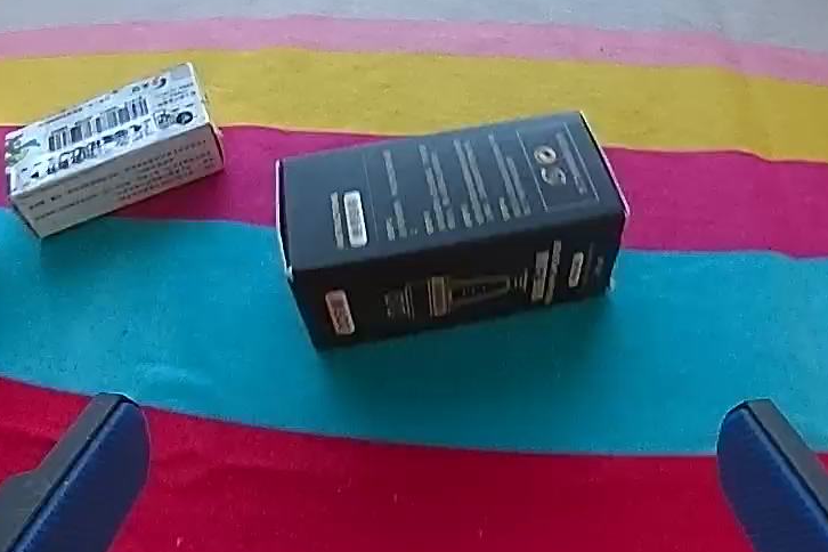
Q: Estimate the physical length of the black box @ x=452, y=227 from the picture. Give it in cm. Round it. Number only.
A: 8
